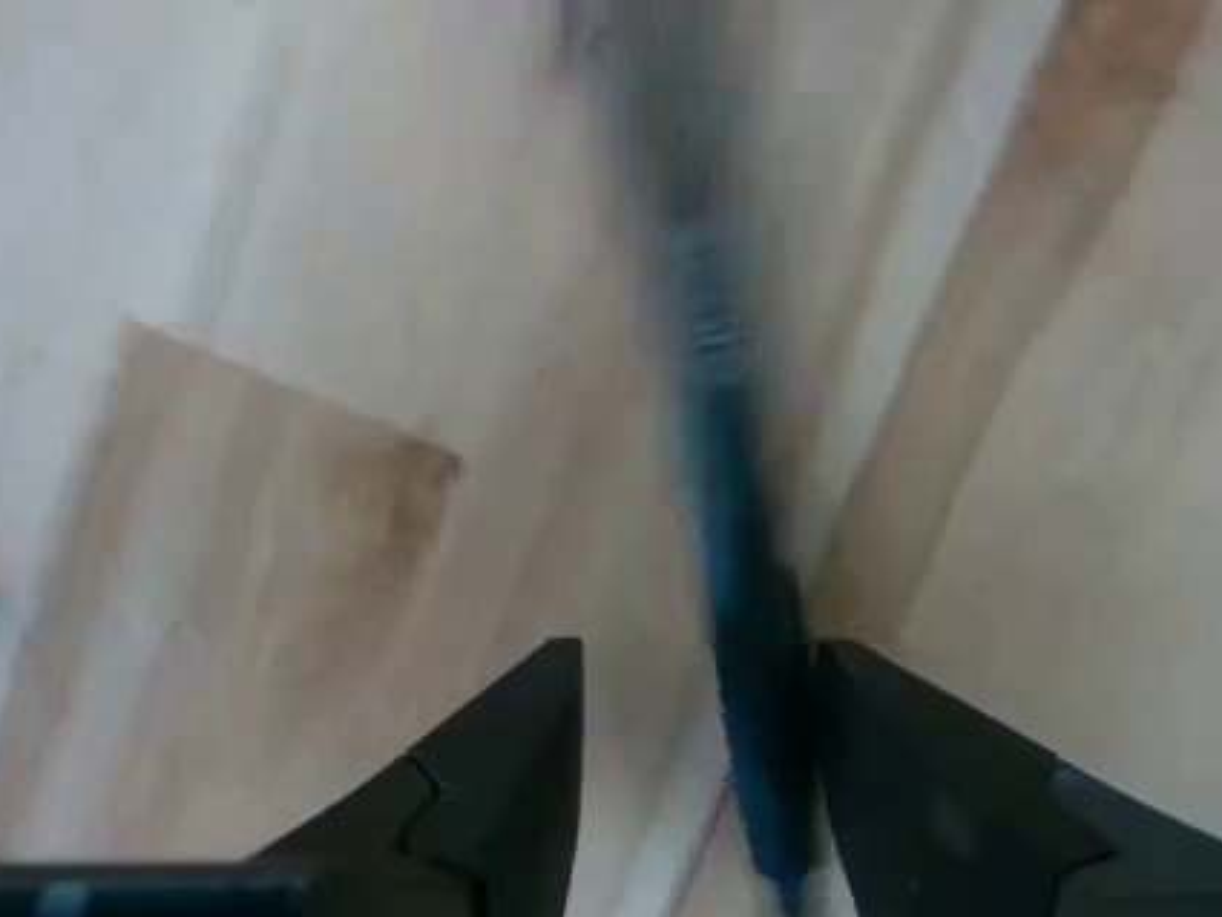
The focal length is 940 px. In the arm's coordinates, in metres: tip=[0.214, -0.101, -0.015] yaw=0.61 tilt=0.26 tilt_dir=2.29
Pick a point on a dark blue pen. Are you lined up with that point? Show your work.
Dark blue pen: at (731, 622)
Where the gripper would land: (716, 688)
Offset right in the image ≈ 0.001 m
Offset up in the image ≈ 0.009 m
Image right, in the arm's axes = (cos(yaw), sin(yaw)) = (cos(0.61), sin(0.61)) = (0.820, 0.573)
Image up, in the arm's axes = (-sin(yaw), cos(yaw)) = (-0.573, 0.820)
Move = offset right × image right + offset up × image up = 0.001 × (0.820, 0.573) + 0.009 × (-0.573, 0.820) = (-0.004, 0.008) m
Goal = tip + move = (0.214, -0.101) + (-0.004, 0.008) = (0.210, -0.093) m
Distance to move = √((-0.004)² + 0.008²) = 0.009 m
Lined up (within 0.02 m)? 0.009 < 0.02, so yes
